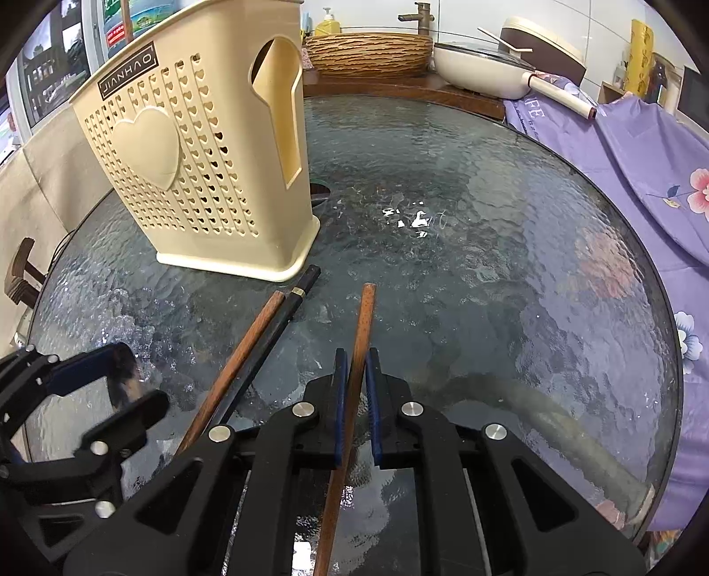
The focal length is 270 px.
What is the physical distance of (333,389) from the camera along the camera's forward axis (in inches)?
3.51

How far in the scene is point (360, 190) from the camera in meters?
0.224

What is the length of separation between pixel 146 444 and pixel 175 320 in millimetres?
83

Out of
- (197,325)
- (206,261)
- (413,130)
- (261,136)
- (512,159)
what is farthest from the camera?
(413,130)

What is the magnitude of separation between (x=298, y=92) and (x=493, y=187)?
0.200 metres

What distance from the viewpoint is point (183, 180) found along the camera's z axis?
11.3 cm

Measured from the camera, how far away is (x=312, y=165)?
0.843ft

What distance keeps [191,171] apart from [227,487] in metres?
0.129

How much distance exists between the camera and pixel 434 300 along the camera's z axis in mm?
154

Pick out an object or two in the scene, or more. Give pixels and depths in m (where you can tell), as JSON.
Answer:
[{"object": "round glass table", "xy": [488, 222]}, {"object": "white pan", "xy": [488, 71], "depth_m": 0.426}, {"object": "brown chopstick", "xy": [366, 310], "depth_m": 0.144}, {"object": "cream perforated utensil basket", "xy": [191, 177], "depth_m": 0.110}, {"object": "wicker basket", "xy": [368, 53], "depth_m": 0.503}, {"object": "purple flowered cloth", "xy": [643, 155]}]

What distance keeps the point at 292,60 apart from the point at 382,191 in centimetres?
13.8

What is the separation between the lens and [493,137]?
12.56 inches

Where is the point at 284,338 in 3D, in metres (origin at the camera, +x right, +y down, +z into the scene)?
(-0.038, 0.028, 0.142)

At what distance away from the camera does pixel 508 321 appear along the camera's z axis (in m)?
0.142

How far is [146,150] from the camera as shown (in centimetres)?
9.5

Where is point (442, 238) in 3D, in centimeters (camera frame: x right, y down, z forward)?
(6.2, -3.4, 18.4)

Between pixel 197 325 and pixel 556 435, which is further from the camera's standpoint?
pixel 197 325
